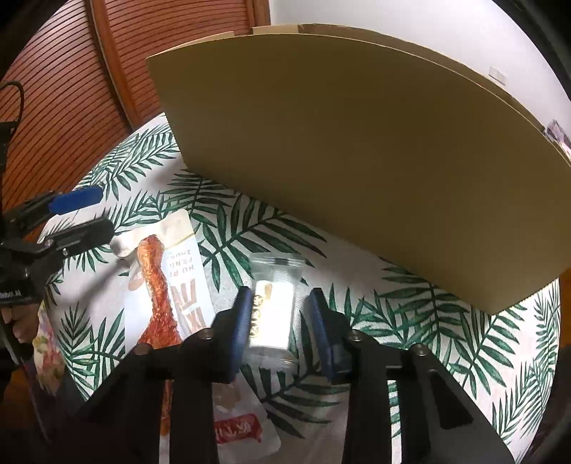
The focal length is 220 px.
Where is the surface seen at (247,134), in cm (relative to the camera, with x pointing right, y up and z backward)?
(-1.9, 6.0, -11.7)

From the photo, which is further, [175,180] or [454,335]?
[175,180]

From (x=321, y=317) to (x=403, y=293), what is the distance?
0.070 m

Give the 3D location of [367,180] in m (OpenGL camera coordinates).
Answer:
(0.042, 0.027, -0.098)

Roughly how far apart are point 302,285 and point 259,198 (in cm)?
7.7

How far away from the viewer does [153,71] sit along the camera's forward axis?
4.11 inches

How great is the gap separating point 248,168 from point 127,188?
0.521 ft

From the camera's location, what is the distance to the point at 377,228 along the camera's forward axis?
4.74 inches

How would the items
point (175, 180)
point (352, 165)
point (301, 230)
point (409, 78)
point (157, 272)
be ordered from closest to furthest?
point (409, 78) → point (352, 165) → point (157, 272) → point (301, 230) → point (175, 180)

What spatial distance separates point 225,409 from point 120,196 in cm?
22.8

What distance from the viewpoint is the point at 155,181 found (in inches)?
7.89

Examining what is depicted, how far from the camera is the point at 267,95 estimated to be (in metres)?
0.087

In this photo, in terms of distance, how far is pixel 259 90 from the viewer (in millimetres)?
86

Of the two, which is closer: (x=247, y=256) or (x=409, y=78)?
(x=409, y=78)

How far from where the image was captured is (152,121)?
297 mm

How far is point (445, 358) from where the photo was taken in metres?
0.097

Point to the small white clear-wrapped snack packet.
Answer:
[273, 314]

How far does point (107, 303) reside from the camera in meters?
0.129
